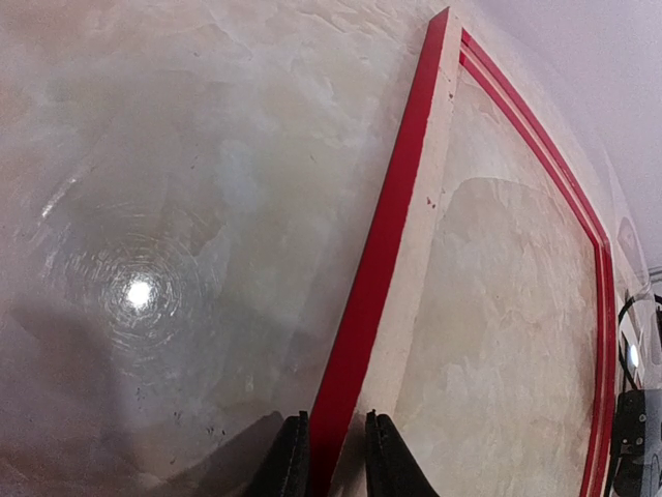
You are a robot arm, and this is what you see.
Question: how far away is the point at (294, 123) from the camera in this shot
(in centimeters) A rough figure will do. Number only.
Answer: 13

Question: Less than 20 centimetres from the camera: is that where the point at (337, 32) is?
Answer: Yes.

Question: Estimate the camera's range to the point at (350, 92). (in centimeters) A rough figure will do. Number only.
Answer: 16

